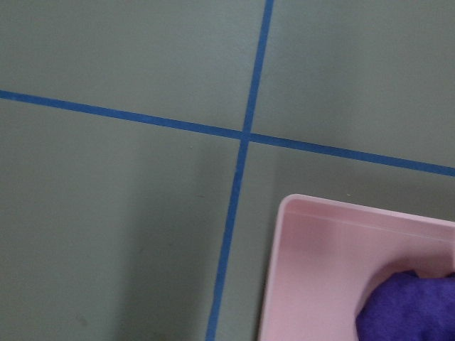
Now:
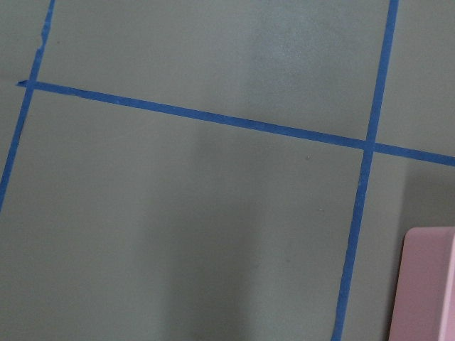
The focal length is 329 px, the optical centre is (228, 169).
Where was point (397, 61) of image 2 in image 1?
[271, 60]
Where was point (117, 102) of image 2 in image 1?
[13, 100]
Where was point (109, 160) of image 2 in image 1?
[3, 154]
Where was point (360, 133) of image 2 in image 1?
[237, 125]
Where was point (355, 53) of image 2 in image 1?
[233, 53]
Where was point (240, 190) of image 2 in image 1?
[127, 180]
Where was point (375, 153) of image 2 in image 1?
[250, 142]
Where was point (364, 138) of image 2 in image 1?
[241, 129]
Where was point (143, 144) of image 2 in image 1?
[37, 139]
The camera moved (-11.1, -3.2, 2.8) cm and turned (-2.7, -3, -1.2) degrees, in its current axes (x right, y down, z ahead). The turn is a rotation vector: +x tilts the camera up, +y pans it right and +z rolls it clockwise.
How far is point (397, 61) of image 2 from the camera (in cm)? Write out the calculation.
Same point in image 1: (271, 60)
Lens distortion: small
Corrected for the turn = (271, 60) rotated by (2.7, 3, 1.2) degrees = (292, 43)
Parallax in x = 292 − 397 = -105 px
Pixels from centre = 292 − 228 = 64 px
Depth = (focal length × move right − pixels from centre × move ahead) ÷ parallax = (329 × (-11.1) − 64 × 2.8) ÷ (-105) = (-3651.9 − 179.2) ÷ (-105) = -3831.1 ÷ (-105) = 36.5 cm
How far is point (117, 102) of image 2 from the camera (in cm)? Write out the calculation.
Same point in image 1: (13, 100)
Lens distortion: small
Corrected for the turn = (13, 100) rotated by (2.7, 3, 1.2) degrees = (36, 82)
Parallax in x = 36 − 117 = -81 px
Pixels from centre = 36 − 228 = -192 px
Depth = (focal length × move right − pixels from centre × move ahead) ÷ parallax = (329 × (-11.1) − (-192) × 2.8) ÷ (-81) = (-3651.9 − (-537.6)) ÷ (-81) = -3114.3 ÷ (-81) = 38.4 cm
